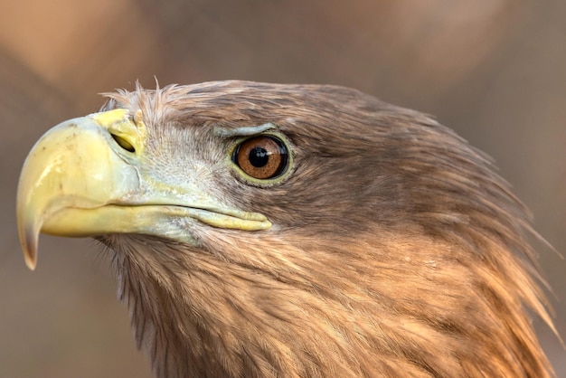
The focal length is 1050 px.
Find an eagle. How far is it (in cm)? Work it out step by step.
Location: (295, 232)
Endpoints: (23, 167), (544, 294)
Span in pixels = √((544 - 23)² + (294 - 167)²) = 536 px
Actual span ≈ 15.5 cm
Distance from the camera = focal length × actual span / span in pixels = 1050 × 15.5 / 536 = 30.4 cm
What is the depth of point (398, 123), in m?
0.325
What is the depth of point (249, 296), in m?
0.295
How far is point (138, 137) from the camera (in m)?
0.301
